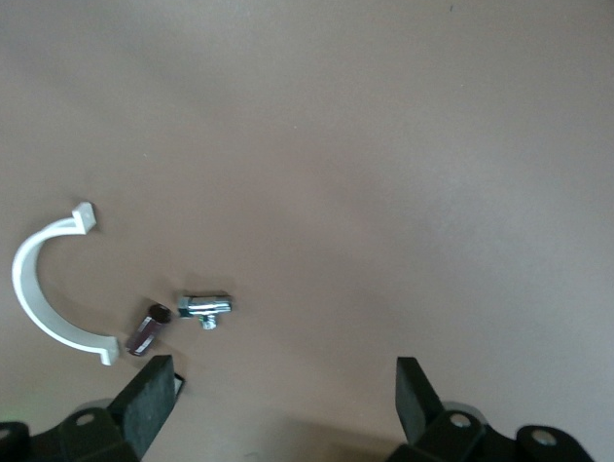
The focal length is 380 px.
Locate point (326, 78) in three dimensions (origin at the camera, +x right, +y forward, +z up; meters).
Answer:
(0.018, 0.353, 0.142)

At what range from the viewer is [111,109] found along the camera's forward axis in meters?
0.364

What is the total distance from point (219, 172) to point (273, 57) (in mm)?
122

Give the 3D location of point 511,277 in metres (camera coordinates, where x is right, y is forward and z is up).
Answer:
(0.236, 0.431, -0.053)

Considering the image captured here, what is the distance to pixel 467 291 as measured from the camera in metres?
0.439

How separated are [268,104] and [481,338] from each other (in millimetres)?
373

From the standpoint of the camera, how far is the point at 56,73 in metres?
0.352

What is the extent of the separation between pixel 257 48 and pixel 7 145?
27.0 centimetres

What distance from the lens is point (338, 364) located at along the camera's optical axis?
0.478 meters

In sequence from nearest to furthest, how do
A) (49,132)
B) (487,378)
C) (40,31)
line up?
1. (40,31)
2. (49,132)
3. (487,378)

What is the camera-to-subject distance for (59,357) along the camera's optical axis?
0.476 m

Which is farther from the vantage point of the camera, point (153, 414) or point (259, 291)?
point (259, 291)

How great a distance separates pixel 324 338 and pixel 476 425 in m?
0.370

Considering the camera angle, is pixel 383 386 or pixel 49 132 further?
pixel 383 386

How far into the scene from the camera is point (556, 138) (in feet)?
1.223

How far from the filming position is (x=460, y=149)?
0.377 m

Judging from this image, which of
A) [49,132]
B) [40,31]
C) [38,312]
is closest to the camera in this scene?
[40,31]

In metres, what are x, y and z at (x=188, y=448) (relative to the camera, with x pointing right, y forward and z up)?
(-0.172, 0.537, -0.314)

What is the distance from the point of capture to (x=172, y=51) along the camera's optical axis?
0.345 metres

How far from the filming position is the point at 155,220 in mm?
407

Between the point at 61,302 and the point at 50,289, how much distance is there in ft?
0.065

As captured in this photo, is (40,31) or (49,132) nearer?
(40,31)

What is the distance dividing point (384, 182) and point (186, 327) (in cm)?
29.1
